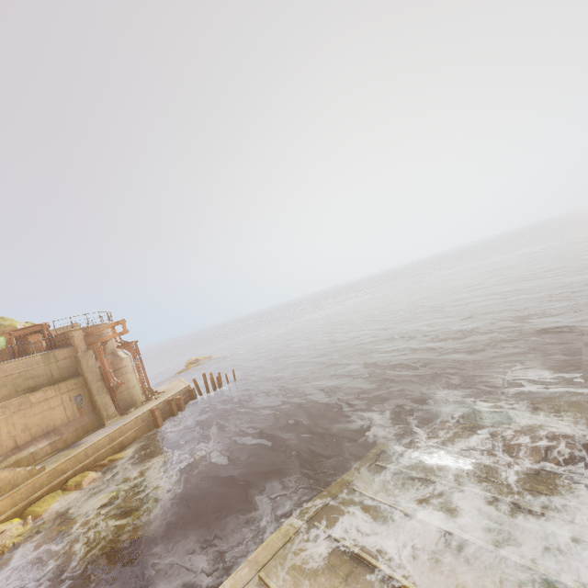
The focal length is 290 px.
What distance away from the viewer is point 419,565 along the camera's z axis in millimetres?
6027

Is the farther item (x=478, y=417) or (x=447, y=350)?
(x=447, y=350)

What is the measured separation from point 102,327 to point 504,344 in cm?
2717

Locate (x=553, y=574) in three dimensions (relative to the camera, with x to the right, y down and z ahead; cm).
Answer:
(454, 491, 514)

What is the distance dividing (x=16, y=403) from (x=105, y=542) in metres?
10.9

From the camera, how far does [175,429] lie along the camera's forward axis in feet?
74.0

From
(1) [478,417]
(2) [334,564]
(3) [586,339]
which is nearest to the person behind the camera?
(2) [334,564]

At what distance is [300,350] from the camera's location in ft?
125

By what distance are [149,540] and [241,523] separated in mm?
3218

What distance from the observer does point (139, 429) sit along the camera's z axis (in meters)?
19.8

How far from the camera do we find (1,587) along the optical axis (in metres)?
9.75

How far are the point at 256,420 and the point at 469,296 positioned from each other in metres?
32.9

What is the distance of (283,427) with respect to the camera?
55.0ft

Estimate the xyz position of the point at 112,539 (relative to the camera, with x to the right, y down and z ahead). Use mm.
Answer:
(-6529, 8843, 10578)

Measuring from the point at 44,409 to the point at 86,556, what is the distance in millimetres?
11020

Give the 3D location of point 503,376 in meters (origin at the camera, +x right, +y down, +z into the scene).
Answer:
(10.39, 4.09, 14.61)

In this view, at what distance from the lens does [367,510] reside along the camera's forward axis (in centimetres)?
789

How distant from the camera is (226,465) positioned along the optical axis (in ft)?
46.3

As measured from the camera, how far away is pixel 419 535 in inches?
265

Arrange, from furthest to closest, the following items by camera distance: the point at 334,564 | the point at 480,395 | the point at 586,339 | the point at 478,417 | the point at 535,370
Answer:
1. the point at 586,339
2. the point at 535,370
3. the point at 480,395
4. the point at 478,417
5. the point at 334,564

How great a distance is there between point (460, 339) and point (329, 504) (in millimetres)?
18228

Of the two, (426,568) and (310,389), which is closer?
(426,568)

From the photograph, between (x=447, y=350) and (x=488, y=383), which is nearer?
(x=488, y=383)
